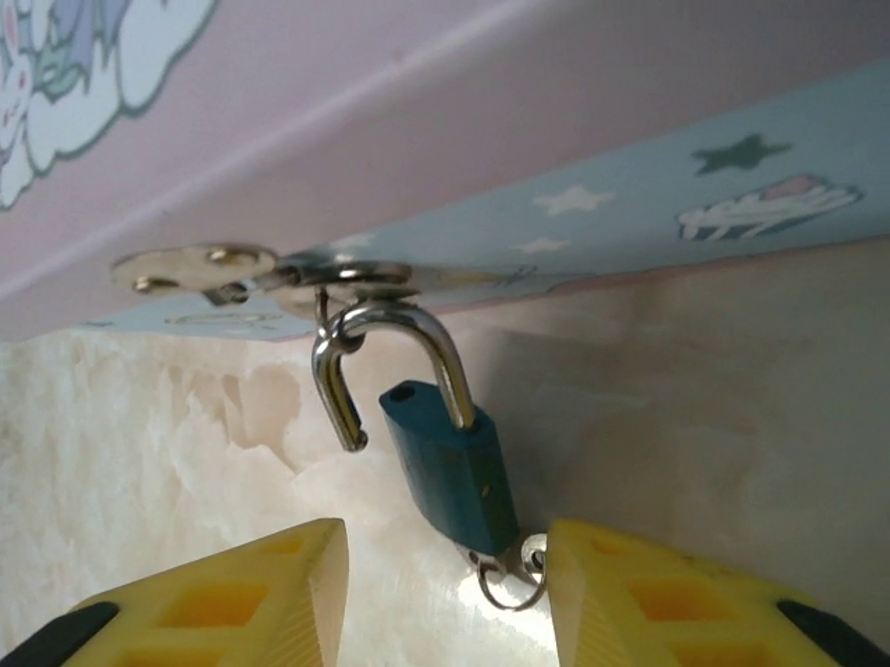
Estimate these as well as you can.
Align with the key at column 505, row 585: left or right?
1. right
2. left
1. right

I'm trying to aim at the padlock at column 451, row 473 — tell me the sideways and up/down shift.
right by 0.000 meters, up by 0.014 meters

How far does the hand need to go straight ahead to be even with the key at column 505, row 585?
0.006 meters

